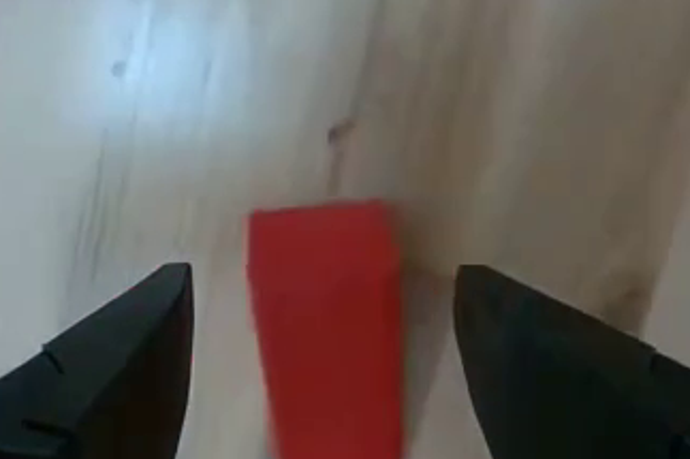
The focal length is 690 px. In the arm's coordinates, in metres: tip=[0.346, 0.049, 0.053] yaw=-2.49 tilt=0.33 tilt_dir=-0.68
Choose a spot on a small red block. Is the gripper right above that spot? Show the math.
Small red block: pixel (323, 336)
Spot straight below the gripper: (331, 270)
Offset right in the image: about -0.002 m
Offset up in the image: about -0.014 m
Image right, in the arm's axes = (cos(yaw), sin(yaw)) = (cos(-2.49), sin(-2.49)) = (-0.795, -0.606)
Image up, in the arm's axes = (-sin(yaw), cos(yaw)) = (0.606, -0.795)
Move = offset right * image right + offset up * image up = -0.002 * (-0.795, -0.606) + (-0.014) * (0.606, -0.795) = (-0.007, 0.012) m
Goal = tip + move = (0.346, 0.049) + (-0.007, 0.012) = (0.339, 0.061) m
Length of the move = sqrt((-0.007)^2 + 0.012^2) = 0.014 m
Lined up (within 0.02 m)? 0.014 < 0.02, so yes
